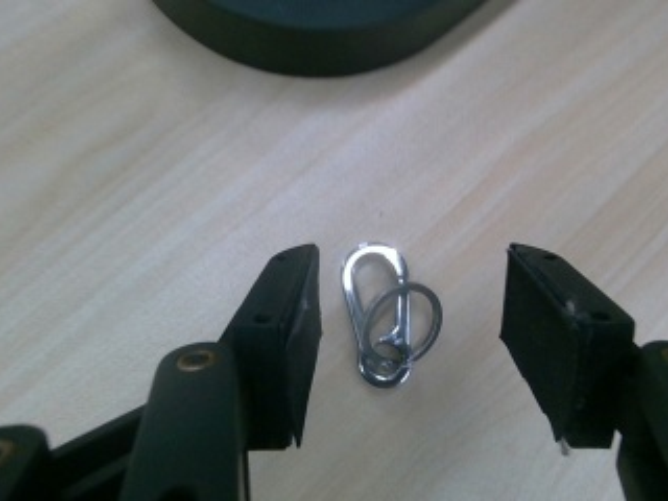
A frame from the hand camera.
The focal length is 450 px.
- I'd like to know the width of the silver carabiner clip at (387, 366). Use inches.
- 1.2in
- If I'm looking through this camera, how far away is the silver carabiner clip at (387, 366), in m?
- 0.153m
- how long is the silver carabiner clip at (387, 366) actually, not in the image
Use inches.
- 1.8in
